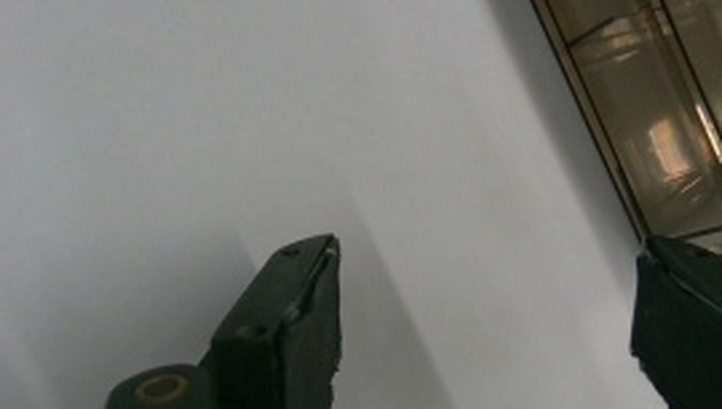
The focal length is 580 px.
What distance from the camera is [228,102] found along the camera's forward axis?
12.9cm

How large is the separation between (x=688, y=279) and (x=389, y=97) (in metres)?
0.09

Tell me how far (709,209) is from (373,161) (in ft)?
0.35

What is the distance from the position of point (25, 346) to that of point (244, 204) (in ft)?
0.15

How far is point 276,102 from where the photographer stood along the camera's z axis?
0.14 m

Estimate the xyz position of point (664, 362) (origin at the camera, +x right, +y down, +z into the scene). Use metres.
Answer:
(0.047, 0.024, 0.083)

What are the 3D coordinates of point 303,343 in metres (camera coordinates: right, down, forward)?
(-0.007, 0.018, 0.077)

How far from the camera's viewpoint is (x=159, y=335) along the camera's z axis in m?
0.11

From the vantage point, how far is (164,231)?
115 millimetres

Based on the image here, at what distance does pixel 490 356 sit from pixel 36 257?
101 millimetres

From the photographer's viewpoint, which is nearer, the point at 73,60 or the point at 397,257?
the point at 73,60

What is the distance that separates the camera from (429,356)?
136 mm

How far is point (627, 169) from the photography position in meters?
0.18

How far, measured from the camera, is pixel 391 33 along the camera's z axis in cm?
15.8

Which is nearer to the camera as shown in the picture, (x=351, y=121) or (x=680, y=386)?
(x=680, y=386)

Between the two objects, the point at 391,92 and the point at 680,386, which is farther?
the point at 391,92

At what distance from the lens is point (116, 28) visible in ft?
0.40

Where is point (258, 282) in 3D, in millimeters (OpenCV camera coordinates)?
(-14, 11, 84)

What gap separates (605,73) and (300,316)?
147mm

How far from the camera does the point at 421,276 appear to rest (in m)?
0.14

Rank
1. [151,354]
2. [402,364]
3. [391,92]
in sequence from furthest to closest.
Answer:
[391,92] → [402,364] → [151,354]

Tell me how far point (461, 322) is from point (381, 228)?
1.24 inches

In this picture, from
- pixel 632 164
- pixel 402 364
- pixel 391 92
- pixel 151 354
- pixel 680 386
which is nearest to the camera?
pixel 680 386
